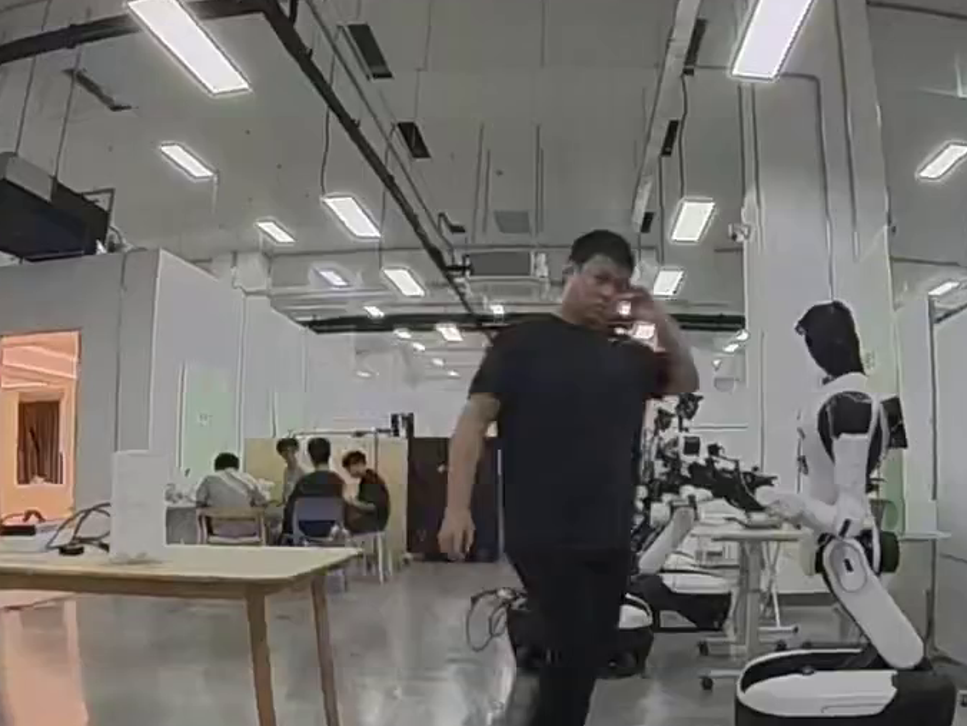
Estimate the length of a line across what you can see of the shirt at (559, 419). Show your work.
Real size ≈ 65.3 cm
Edge pixels: (532, 548), (580, 326)
Apparent size = √((580 − 532)² + (548 − 326)²) = 227 px
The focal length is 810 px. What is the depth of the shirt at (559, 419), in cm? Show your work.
Distance from the camera = focal length × real size / apparent size = 810 × 65.3 / 227 = 233.0 cm
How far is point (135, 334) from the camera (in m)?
6.547
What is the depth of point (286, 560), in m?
2.213
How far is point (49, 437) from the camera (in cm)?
671.9
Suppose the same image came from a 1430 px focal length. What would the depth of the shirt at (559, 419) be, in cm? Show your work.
Distance from the camera = focal length × real size / apparent size = 1430 × 65.3 / 227 = 411.4 cm
